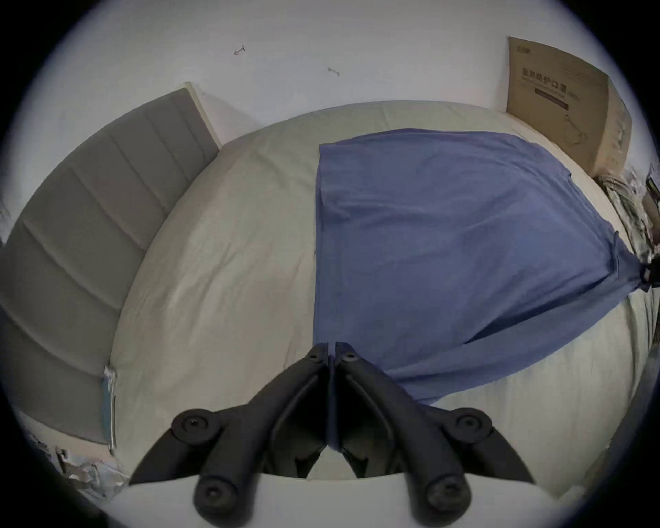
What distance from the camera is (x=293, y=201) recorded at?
290 millimetres

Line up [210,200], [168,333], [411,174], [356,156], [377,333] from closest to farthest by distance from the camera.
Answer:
[377,333] → [168,333] → [411,174] → [356,156] → [210,200]

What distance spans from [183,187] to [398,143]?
64.9 centimetres

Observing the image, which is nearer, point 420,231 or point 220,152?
point 420,231

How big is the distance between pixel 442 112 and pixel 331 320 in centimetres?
77.5

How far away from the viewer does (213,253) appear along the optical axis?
0.268 metres

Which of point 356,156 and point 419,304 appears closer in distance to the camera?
point 419,304

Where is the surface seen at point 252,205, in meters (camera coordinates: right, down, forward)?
(-0.134, -0.103, 0.313)

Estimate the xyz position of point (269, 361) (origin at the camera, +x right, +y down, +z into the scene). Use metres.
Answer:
(-0.057, 0.090, 0.164)

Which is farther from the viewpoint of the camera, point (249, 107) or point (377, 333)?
point (249, 107)

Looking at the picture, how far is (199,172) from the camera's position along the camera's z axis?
0.573 meters

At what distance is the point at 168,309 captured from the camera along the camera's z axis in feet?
0.747

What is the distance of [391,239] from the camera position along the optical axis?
0.690 ft

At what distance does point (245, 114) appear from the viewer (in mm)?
648

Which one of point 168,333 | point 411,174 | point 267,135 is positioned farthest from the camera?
point 267,135

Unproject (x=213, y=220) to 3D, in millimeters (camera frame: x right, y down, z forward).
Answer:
(-223, -85, 324)

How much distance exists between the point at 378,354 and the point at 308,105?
920 millimetres

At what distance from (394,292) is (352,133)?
16.87 inches

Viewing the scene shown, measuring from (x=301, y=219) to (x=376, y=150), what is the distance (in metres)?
0.219

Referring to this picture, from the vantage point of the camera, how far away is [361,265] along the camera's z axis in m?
0.200

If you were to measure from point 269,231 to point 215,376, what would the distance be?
0.197 m

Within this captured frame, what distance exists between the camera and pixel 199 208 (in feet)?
1.235

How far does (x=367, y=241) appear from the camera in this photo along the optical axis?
21.5 centimetres
